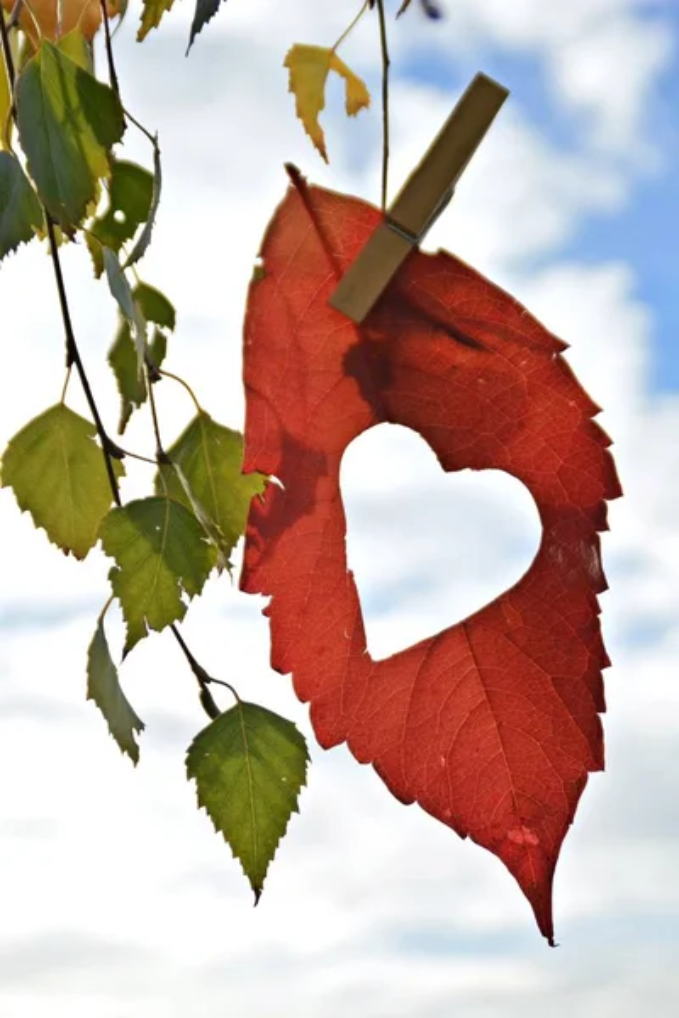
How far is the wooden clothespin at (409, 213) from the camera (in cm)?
57.5
